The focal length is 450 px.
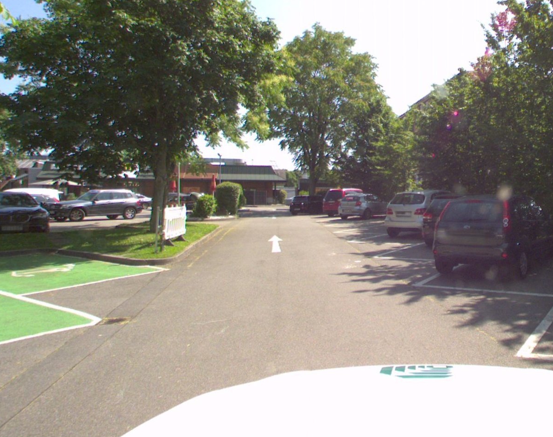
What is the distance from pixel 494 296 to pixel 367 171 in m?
28.5

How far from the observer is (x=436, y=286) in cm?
699

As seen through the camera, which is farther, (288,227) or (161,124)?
(288,227)

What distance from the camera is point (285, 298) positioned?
7134 mm

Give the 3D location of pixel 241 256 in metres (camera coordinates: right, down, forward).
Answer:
(-0.75, 0.95, 12.24)

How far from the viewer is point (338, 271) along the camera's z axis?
898cm

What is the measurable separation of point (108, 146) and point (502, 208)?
12469 mm

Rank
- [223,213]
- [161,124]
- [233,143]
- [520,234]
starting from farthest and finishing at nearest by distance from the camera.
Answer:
[223,213]
[233,143]
[161,124]
[520,234]

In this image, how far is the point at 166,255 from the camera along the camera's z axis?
11.8 m

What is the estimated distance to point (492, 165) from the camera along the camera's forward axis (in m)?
13.9

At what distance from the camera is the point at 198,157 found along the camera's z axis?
70.1ft

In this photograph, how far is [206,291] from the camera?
818 cm

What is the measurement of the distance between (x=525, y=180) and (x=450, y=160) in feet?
13.7

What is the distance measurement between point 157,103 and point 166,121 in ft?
7.47

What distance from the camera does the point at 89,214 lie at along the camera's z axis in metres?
28.3

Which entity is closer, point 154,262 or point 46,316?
point 46,316

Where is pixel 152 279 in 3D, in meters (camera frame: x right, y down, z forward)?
(-2.19, 1.13, 9.78)

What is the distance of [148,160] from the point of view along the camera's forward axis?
16.2 m

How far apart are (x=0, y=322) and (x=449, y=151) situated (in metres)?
14.9

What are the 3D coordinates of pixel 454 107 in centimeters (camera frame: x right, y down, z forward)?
(732, -458, 1732)

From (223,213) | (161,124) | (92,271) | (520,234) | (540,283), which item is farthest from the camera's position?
(223,213)

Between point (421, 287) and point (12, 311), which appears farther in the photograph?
point (12, 311)

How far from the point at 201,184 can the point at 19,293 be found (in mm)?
55906
